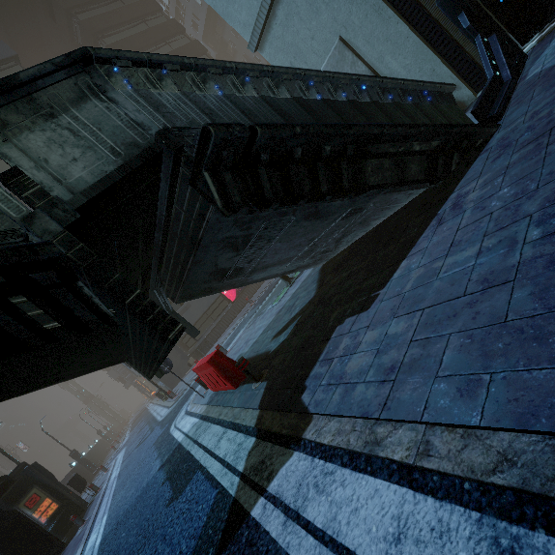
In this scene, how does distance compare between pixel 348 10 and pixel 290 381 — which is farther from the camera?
pixel 348 10

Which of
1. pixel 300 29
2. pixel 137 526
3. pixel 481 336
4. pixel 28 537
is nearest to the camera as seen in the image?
pixel 481 336

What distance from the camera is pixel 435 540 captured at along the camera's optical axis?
4.94 feet

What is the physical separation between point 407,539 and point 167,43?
4106 cm

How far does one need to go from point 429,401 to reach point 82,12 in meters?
41.7

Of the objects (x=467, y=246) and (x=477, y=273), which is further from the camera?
(x=467, y=246)

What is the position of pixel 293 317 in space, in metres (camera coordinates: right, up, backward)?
(0.38, -0.98, -7.37)

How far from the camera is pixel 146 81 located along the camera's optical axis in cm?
334

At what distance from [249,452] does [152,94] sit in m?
4.42

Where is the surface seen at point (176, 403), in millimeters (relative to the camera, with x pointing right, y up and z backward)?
(-5056, -6348, -15107)

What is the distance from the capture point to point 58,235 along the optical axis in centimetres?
236

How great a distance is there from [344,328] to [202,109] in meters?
3.23

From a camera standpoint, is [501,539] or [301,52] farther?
[301,52]

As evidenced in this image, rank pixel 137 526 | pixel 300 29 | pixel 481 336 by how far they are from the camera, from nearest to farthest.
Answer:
pixel 481 336 < pixel 137 526 < pixel 300 29

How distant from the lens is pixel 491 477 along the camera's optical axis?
1.50 meters

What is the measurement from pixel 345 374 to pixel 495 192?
2.66 m

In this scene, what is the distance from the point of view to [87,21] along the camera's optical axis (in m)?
28.8

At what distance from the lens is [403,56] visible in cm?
847

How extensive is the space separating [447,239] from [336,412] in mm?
2397

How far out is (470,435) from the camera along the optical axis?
1.74m

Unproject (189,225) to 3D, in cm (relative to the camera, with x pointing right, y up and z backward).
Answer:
(-119, 69, -422)

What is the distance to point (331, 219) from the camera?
5.60m

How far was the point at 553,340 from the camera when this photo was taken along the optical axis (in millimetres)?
1732
